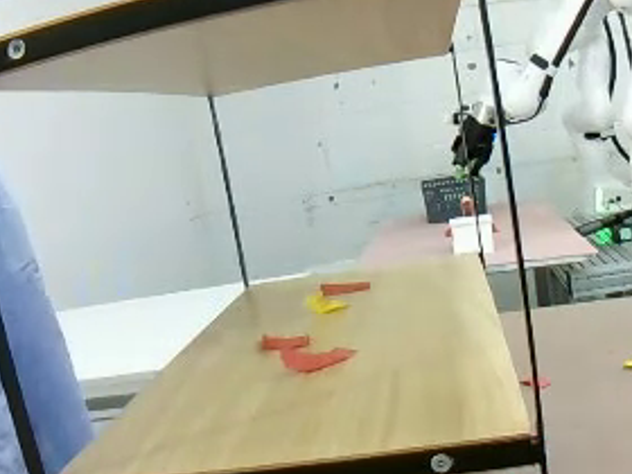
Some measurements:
[request] Tell me whether the spot at <628, 267> is closer to the camera than the spot at <145, 154>.
[a] Yes [b] No
[reply] [a]
[request] How far is the spot at <405, 294> from me, looking through this camera?
[a] 0.56m [b] 0.92m [c] 1.52m
[reply] [a]
[request] how far away is the spot at <524, 12> from the camera in this shot
[a] 2.28m [b] 3.52m
[reply] [b]
[request] Need depth of the spot at <429, 362> from the camera.
[a] 0.70m [b] 0.39m
[reply] [b]
[request] Depth to the spot at <310, 290>, please.
[a] 1.14m [b] 0.62m
[reply] [b]
